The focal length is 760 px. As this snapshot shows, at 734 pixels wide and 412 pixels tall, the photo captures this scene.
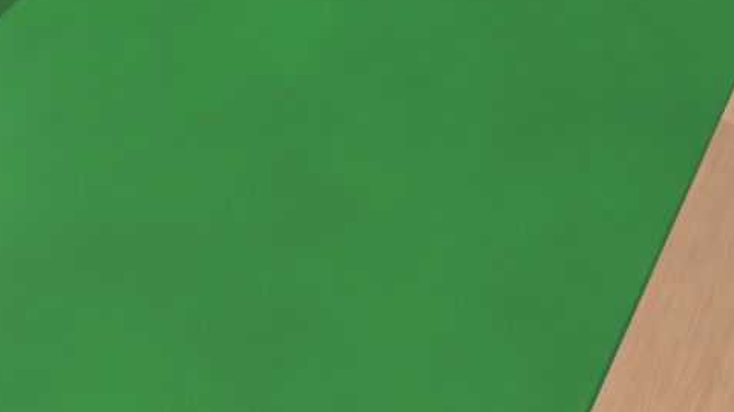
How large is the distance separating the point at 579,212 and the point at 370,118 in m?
0.080

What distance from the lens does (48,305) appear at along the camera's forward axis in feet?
0.732

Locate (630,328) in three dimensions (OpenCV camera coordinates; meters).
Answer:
(0.431, 0.201, 1.249)

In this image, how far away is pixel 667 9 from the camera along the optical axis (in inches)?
12.66

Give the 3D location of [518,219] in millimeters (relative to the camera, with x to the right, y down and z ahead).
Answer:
(51, 5, 259)

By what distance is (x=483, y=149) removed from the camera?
27.3 centimetres

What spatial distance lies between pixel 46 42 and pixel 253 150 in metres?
0.089

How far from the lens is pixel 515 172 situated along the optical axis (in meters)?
0.269

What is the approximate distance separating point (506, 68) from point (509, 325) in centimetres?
10.7

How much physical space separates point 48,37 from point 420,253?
0.157 m

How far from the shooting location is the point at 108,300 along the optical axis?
0.742ft

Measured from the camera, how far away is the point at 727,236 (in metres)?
1.368

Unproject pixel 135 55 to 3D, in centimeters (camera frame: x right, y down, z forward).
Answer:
(-8.5, -5.5, 27.6)

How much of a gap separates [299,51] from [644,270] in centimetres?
14.6

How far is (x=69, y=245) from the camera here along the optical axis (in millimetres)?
234

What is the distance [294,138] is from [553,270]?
0.099 meters

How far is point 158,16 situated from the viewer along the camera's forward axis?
287 mm

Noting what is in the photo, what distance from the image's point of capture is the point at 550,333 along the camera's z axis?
23.8cm
